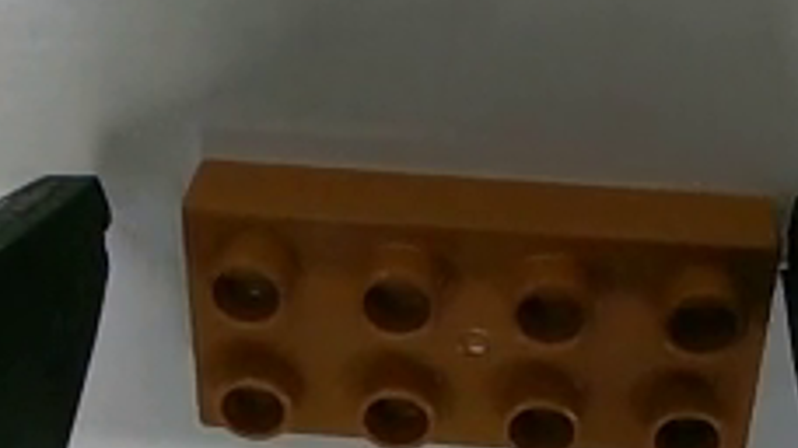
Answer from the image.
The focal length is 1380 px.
Q1. Please tell me how long the lego is.
A1. 2.4 inches.

Q2. The lego is how far from the camera?
A2. 5.9 inches.

